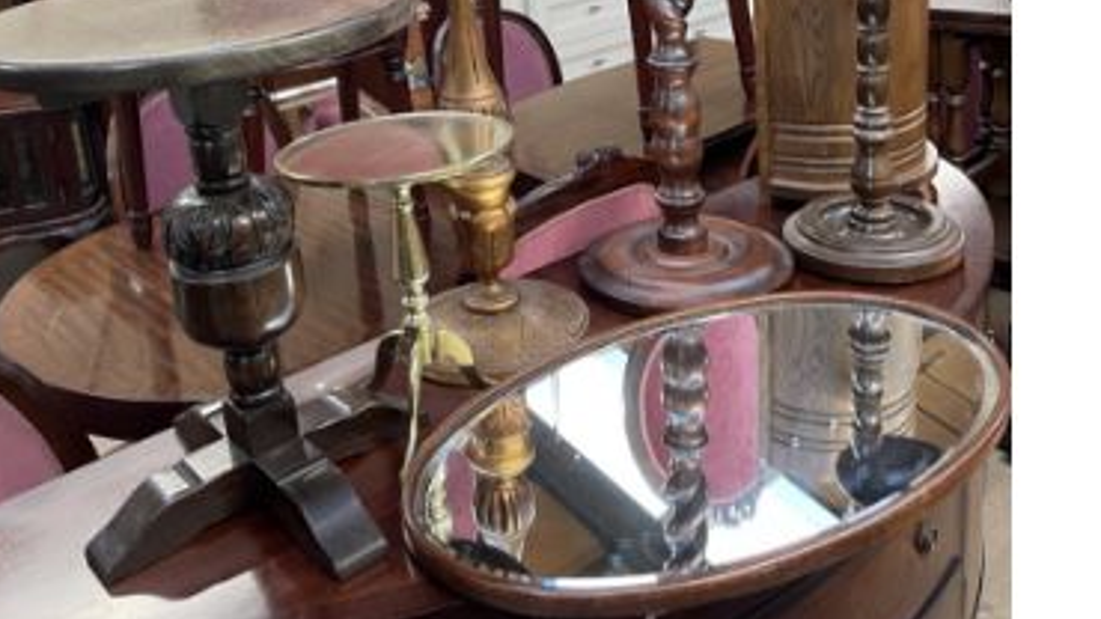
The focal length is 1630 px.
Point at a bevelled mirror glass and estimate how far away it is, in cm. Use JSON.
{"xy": [703, 456], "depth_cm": 174.1}
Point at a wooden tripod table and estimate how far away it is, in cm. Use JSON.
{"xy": [215, 227], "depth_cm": 158.2}
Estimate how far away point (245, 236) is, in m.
1.587
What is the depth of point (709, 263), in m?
2.011
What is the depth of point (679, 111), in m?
1.981
